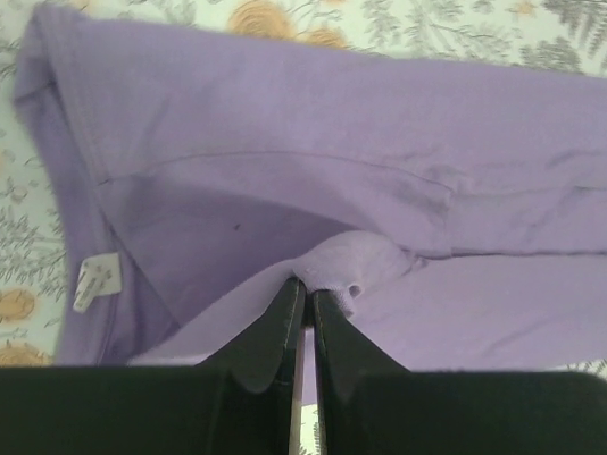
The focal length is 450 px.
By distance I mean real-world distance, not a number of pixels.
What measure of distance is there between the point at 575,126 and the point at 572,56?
0.178 feet

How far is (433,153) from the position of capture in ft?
1.038

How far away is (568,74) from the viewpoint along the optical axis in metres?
0.340

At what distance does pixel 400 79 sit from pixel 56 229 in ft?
0.754

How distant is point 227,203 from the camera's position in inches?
10.92

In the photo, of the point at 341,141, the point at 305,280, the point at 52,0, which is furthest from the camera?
the point at 341,141

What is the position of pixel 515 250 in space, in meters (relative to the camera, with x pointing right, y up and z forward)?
(0.173, -0.019, 0.360)

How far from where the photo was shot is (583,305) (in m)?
0.405

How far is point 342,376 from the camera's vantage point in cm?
7.1

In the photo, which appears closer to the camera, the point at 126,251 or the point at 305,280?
the point at 305,280

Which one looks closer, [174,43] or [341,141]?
[174,43]

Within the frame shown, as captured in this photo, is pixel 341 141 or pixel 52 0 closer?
pixel 52 0

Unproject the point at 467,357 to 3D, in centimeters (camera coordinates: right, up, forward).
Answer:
(14.0, -11.1, 37.3)

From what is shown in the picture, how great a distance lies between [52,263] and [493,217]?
1.004 ft

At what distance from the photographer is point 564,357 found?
0.415m

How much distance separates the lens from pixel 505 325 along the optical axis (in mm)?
378

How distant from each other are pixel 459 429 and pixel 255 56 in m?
0.259

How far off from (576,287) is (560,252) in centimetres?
4.4

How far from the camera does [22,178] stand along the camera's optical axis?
0.239 metres

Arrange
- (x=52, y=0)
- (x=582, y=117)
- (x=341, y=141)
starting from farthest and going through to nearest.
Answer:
(x=582, y=117)
(x=341, y=141)
(x=52, y=0)

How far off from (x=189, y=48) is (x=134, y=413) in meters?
0.250

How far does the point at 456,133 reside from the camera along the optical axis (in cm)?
31.8

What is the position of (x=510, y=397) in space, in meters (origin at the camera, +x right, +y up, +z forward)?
(0.015, -0.012, 0.032)
